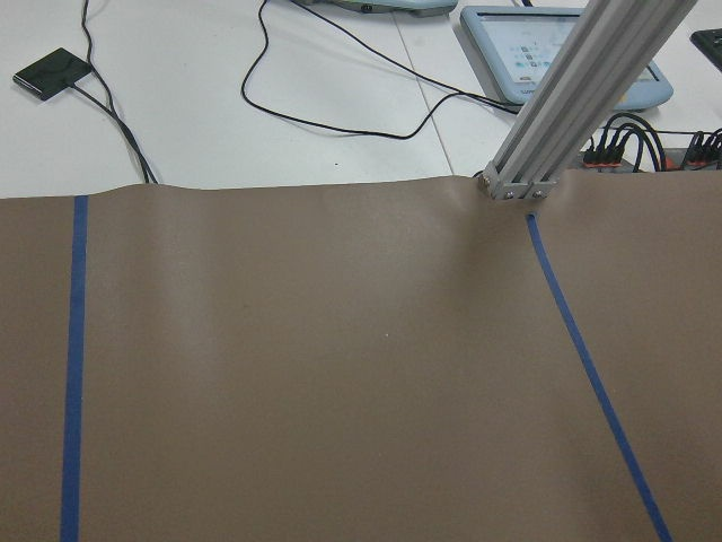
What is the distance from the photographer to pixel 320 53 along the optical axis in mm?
740

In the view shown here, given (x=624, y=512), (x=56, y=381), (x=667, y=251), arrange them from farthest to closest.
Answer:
(x=667, y=251)
(x=624, y=512)
(x=56, y=381)

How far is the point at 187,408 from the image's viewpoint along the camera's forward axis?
36.5 cm

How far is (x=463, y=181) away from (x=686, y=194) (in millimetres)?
270

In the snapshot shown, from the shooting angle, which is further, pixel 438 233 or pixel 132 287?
pixel 438 233

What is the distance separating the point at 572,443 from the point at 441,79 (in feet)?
1.793

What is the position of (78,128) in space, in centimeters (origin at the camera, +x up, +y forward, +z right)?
(16.4, 59.2, -32.0)

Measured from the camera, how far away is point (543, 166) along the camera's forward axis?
48.5cm

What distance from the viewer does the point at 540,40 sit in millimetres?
812

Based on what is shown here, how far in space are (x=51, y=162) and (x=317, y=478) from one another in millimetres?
449

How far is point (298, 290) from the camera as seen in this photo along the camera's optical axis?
16.85 inches

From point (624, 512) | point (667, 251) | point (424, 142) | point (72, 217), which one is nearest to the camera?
point (624, 512)

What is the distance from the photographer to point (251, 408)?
0.374 metres

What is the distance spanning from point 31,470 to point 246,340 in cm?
15.8

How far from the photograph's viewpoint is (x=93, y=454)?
339 millimetres

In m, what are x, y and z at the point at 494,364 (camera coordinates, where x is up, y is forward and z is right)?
(-0.075, 0.431, 0.110)

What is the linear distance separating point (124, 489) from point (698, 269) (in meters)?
0.551

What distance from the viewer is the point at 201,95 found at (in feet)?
2.152

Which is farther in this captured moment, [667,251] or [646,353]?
[667,251]

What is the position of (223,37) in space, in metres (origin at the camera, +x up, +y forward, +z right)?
(0.322, 0.717, -0.188)

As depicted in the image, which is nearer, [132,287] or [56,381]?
[56,381]

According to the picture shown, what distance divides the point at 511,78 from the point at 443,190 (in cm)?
33.6

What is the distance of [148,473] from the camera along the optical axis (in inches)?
13.40
